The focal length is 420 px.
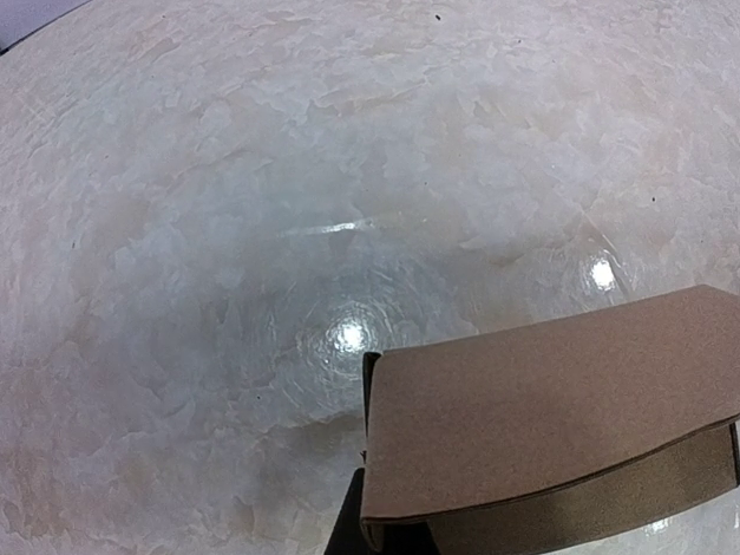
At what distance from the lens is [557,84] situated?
253mm

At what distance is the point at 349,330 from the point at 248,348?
0.184 ft

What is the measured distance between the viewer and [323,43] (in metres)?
0.281

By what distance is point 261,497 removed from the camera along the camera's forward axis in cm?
19.1

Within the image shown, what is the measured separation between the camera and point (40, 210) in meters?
0.263

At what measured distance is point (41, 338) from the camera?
9.02 inches

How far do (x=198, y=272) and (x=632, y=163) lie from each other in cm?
28.2

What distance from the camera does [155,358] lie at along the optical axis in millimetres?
218

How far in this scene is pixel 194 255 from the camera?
236 millimetres

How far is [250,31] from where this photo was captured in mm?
295

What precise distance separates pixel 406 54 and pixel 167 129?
18.3cm

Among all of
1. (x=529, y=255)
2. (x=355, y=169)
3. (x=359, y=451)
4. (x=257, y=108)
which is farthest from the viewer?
(x=257, y=108)

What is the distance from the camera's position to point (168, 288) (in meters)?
0.231

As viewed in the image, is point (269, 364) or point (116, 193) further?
point (116, 193)

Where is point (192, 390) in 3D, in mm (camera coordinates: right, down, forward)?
(-98, 62, 211)

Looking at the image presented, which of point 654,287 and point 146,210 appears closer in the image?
point 654,287

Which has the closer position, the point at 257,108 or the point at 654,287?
the point at 654,287

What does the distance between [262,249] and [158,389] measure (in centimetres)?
10.2

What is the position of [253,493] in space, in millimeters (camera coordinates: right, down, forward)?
(-61, 112, 192)

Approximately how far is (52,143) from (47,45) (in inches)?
8.22

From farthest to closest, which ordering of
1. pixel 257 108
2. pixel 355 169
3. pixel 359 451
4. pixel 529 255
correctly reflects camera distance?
1. pixel 257 108
2. pixel 355 169
3. pixel 529 255
4. pixel 359 451

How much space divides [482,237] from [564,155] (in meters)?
0.083

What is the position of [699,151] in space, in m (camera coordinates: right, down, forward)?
(0.241, -0.092, 0.229)
